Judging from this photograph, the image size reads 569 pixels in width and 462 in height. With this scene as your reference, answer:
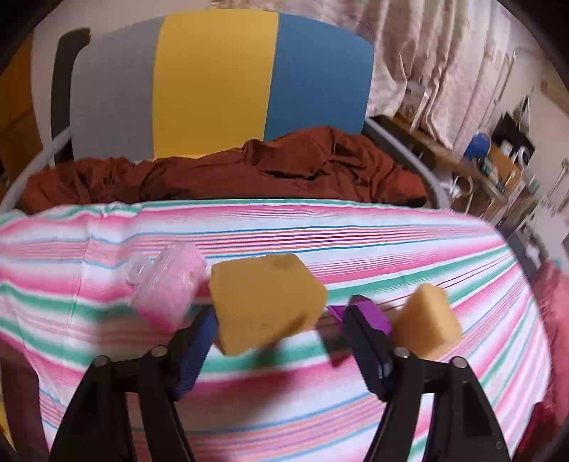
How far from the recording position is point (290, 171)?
0.350 metres

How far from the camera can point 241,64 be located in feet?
1.581

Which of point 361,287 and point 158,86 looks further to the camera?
point 158,86

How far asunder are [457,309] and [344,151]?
365 millimetres

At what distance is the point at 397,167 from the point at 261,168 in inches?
14.01

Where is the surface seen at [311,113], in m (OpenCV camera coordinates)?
(0.108, -0.460, 0.639)

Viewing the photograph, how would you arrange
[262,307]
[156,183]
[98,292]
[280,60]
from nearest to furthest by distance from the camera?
[262,307], [98,292], [156,183], [280,60]

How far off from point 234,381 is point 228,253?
0.379 ft

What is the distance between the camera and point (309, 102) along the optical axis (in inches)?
24.01

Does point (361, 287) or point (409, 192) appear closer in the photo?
point (361, 287)

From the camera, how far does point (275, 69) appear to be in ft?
1.688

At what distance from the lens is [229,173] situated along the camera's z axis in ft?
0.855

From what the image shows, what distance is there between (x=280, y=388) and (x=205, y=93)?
73.1cm

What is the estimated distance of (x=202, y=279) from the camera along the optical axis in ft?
0.538

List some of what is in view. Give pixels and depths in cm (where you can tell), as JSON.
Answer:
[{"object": "purple pouch", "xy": [373, 316], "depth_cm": 15.8}, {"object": "large yellow sponge", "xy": [265, 300], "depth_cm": 12.8}, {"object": "rust-red cloth", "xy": [231, 171], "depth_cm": 26.3}, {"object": "pink roll", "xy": [167, 288], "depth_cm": 13.6}, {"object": "striped tablecloth", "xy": [320, 242], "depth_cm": 23.4}, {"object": "cluttered shelf", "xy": [498, 160]}]

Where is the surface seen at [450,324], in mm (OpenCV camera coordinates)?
(134, 60, 125)

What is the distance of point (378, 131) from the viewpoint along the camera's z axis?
643 mm

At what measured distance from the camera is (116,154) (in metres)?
0.557
